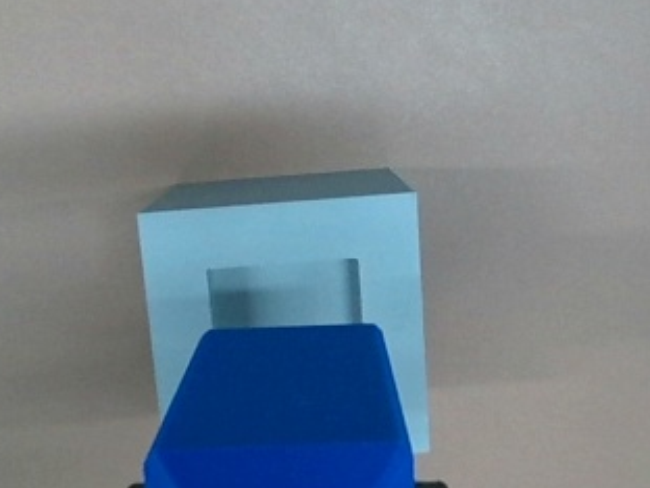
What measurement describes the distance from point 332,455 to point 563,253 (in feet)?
0.78

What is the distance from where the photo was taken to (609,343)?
358mm

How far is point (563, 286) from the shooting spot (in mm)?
353

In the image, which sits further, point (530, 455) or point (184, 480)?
point (530, 455)

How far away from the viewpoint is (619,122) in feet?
1.11

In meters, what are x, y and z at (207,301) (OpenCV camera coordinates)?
(-0.039, 0.019, 0.270)

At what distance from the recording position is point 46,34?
1.065 ft

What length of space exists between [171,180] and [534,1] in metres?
0.17

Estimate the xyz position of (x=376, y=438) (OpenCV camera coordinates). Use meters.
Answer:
(0.009, 0.034, 0.141)

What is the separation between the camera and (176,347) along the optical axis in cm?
27.3

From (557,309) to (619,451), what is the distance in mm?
76

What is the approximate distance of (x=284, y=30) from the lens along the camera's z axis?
0.33 metres

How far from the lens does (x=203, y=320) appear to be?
272mm

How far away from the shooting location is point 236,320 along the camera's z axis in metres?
0.28

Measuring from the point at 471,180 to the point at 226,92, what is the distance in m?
0.11

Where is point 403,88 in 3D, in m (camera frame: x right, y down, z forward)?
(0.033, -0.065, 0.334)

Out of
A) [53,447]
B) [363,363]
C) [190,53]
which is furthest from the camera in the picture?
[53,447]

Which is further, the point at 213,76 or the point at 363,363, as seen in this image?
the point at 213,76

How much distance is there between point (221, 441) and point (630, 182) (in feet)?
0.85

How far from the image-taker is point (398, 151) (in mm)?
339

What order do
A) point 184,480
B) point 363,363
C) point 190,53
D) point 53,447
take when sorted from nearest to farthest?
point 184,480, point 363,363, point 190,53, point 53,447

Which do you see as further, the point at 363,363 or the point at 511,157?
the point at 511,157

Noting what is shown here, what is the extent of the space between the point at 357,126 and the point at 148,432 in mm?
163
